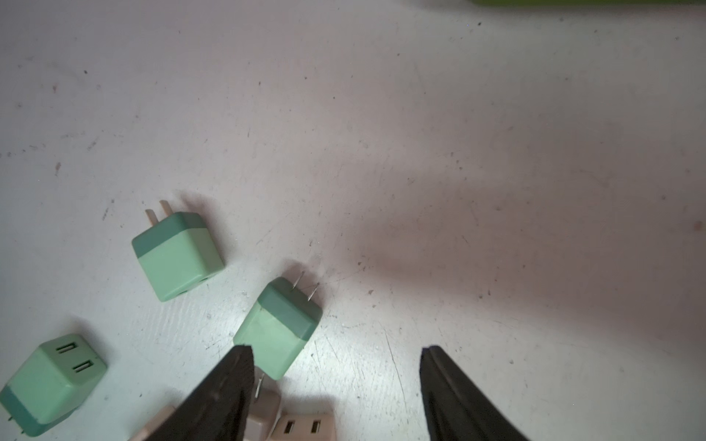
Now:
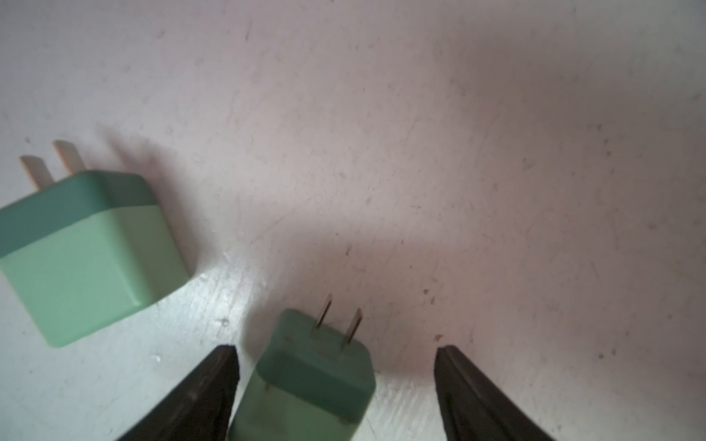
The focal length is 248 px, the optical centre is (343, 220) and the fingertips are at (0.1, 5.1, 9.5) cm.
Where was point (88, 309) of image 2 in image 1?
[177, 280]
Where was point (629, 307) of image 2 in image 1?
[493, 263]
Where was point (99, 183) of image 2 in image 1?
[181, 218]
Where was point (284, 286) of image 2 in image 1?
[276, 268]
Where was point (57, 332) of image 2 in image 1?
[163, 292]
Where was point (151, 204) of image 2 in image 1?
[203, 227]
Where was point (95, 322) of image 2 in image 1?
[181, 286]
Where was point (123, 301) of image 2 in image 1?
[193, 275]
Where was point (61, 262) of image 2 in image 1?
[165, 258]
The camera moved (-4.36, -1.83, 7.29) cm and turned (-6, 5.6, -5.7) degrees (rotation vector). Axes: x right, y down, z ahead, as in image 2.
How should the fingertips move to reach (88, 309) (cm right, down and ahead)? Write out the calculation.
In image 1: (177, 280)
Lens distortion: small
Corrected for the turn = (177, 280) rotated by (6, -5.6, 5.7) degrees = (138, 238)
Parallax in y = 238 − 309 = -71 px
Pixels from centre = 238 − 220 = 18 px
Depth = (focal length × move down − pixels from centre × move ahead) / parallax = (248 × (-1.83) − 18 × 7.29) / (-71) = (-453.84 − 131.22) / (-71) = -585.06 / (-71) = 8.2 cm
Right of the camera ≈ -8.5 cm
Down from the camera ≈ 2.8 cm
Offset = (right, down, depth) − fingertips = (-8.5, 2.8, 8.2) − (0.1, 5.1, 9.5) = (-8.6, -2.3, -1.3) cm
Would the fingertips close on that exact spot? no
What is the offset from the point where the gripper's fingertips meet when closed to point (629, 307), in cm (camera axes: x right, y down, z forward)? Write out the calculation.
In image 1: (493, 263)
Lens distortion: small
Corrected for the turn = (493, 263) rotated by (6, -5.6, 5.7) degrees = (456, 248)
Parallax in x = 456 − 629 = -173 px
Pixels from centre = 456 − 343 = 113 px
Depth = (focal length × move right − pixels from centre × move ahead) / parallax = (248 × (-4.36) − 113 × 7.29) / (-173) = (-1081.28 − 823.77) / (-173) = -1905.05 / (-173) = 11.0 cm
Right of the camera ≈ 12.8 cm
Down from the camera ≈ 3.6 cm
Offset = (right, down, depth) − fingertips = (12.8, 3.6, 11.0) − (0.1, 5.1, 9.5) = (12.7, -1.5, 1.5) cm
Would the fingertips close on that exact spot? no
